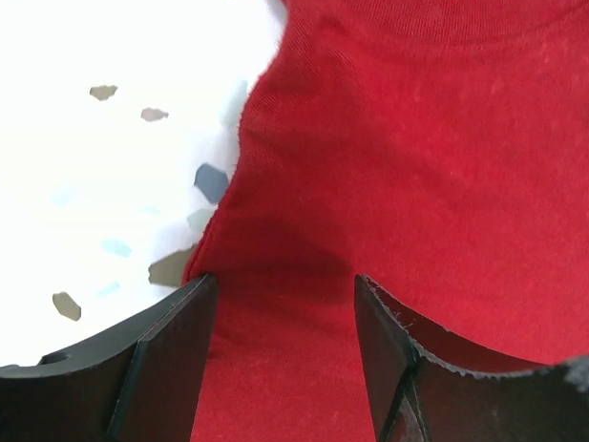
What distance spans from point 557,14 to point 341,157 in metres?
0.095

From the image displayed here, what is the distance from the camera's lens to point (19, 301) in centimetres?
14.2

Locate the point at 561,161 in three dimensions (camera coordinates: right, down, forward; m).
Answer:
(0.113, -0.025, 0.153)

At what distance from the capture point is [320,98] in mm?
129

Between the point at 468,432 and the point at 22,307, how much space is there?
0.157m

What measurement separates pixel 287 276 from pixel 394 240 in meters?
0.047

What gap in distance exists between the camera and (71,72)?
0.118 m

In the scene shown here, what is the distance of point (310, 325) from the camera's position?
0.529 feet

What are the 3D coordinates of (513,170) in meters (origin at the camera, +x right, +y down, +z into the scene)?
(0.091, -0.021, 0.151)

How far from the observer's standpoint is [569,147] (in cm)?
15.1

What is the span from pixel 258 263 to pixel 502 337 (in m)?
0.130

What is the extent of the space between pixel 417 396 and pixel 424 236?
9.5 cm

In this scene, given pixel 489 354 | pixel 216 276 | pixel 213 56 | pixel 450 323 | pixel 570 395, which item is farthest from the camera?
pixel 450 323

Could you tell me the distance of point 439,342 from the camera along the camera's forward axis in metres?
0.080

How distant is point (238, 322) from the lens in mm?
156

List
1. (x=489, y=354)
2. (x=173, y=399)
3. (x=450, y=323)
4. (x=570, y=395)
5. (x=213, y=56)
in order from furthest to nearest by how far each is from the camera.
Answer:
(x=450, y=323) > (x=213, y=56) > (x=173, y=399) > (x=489, y=354) > (x=570, y=395)

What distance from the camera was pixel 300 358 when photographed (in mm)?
166

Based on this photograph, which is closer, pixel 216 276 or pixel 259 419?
pixel 216 276

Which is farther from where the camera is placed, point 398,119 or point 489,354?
point 398,119

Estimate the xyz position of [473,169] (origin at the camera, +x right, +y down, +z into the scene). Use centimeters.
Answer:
(7.3, -2.1, 14.9)

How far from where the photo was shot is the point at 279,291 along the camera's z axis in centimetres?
15.4

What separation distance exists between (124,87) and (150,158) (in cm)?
2.4
